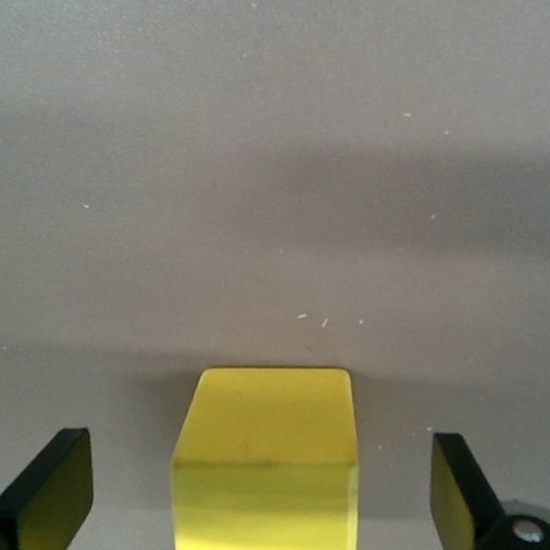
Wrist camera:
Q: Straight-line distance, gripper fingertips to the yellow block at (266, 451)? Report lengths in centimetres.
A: Distance is 1.1 centimeters.
